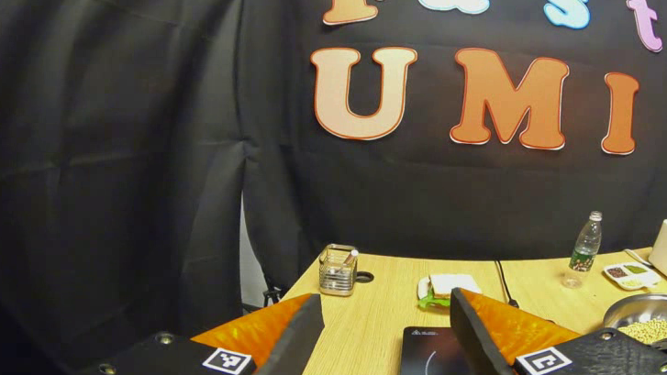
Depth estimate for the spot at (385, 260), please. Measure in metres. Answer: It's roughly 0.779 metres from the lens.
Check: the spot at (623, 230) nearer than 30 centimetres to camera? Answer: nope
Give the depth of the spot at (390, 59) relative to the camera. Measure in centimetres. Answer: It's roughly 77.9 centimetres from the lens.
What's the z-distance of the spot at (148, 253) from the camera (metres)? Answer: 0.624 metres, roughly.
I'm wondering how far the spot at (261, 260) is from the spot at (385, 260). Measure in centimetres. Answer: I'd say 43.7 centimetres.
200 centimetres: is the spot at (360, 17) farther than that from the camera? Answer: nope
